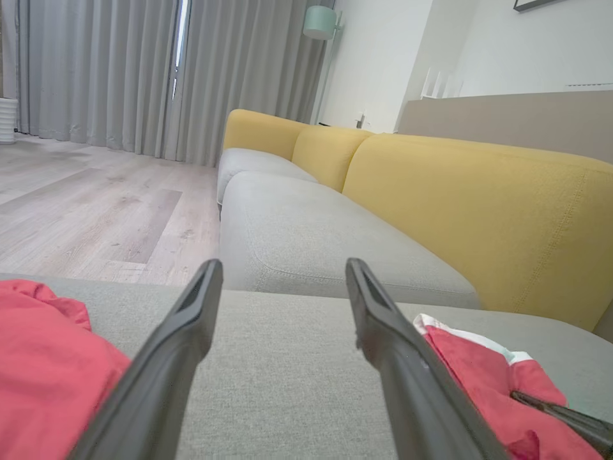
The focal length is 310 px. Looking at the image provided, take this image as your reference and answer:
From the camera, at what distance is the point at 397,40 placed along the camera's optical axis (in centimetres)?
202.6

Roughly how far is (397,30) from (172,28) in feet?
7.26

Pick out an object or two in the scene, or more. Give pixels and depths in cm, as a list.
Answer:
- floor [32,204]: 136.0 cm
- beige panel [575,121]: 97.7 cm
- white wall [543,45]: 140.2 cm
- pale green shade [318,22]: 284.4 cm
- white ribbed cylinder [0,119]: 221.1 cm

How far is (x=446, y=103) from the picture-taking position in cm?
154.0

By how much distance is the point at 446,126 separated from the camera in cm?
151.4

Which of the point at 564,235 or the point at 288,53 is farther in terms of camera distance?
the point at 288,53

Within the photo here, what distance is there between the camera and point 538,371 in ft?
1.00

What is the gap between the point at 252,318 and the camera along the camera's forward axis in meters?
0.34

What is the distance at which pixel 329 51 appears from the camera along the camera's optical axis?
331.7 centimetres

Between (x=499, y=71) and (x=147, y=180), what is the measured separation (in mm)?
2267

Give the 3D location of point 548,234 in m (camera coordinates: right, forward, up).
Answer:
(0.516, 0.693, -0.010)

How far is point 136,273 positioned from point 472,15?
2164 millimetres

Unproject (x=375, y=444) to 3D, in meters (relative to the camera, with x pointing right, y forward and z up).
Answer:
(0.049, 0.217, -0.152)

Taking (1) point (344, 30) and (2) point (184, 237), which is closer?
(2) point (184, 237)

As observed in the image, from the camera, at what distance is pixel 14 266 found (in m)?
0.89

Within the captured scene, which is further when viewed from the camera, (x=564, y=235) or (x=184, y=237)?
(x=184, y=237)

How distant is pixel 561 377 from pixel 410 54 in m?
1.92

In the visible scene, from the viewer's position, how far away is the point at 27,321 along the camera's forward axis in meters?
0.19
